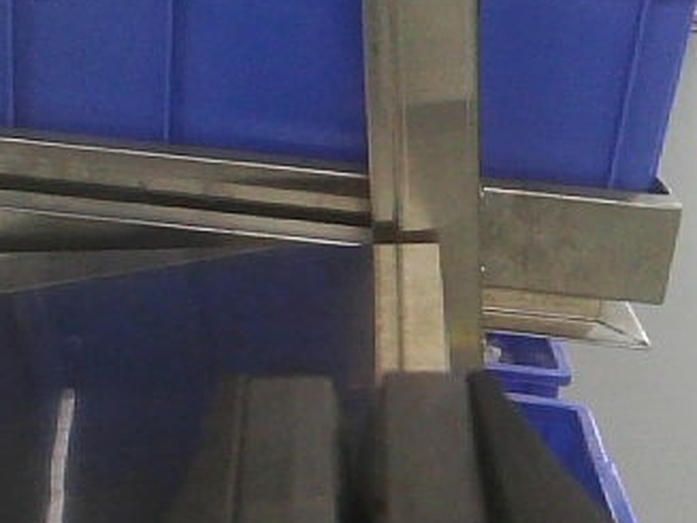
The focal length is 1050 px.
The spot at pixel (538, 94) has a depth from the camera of 661 millimeters.
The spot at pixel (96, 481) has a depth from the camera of 407 millimeters.
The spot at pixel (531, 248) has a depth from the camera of 664 millimeters.
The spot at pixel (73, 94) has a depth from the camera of 670 millimeters.
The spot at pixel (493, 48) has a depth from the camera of 648 millimeters.
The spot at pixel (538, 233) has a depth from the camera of 661 millimeters.
